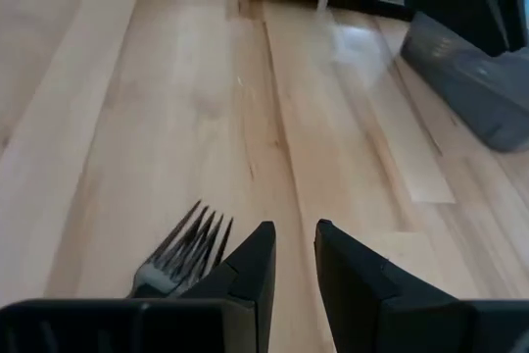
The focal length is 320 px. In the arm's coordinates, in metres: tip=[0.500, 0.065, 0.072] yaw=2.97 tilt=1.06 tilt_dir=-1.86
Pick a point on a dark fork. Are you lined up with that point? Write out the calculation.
Dark fork: pixel (173, 269)
Where the gripper would land if it went straight down: (257, 306)
Offset right in the image ≈ -0.047 m
Offset up in the image ≈ 0.015 m
Image right, in the arm's axes = (cos(yaw), sin(yaw)) = (cos(2.97), sin(2.97)) = (-0.985, 0.171)
Image up, in the arm's axes = (-sin(yaw), cos(yaw)) = (-0.171, -0.985)
Move = offset right * image right + offset up * image up = -0.047 * (-0.985, 0.171) + 0.015 * (-0.171, -0.985) = (0.044, -0.023) m
Goal = tip + move = (0.500, 0.065) + (0.044, -0.023) = (0.544, 0.042) m
Distance to move = sqrt(0.044^2 + (-0.023)^2) = 0.050 m
Lined up (within 0.02 m)? 0.050 >= 0.02, so no
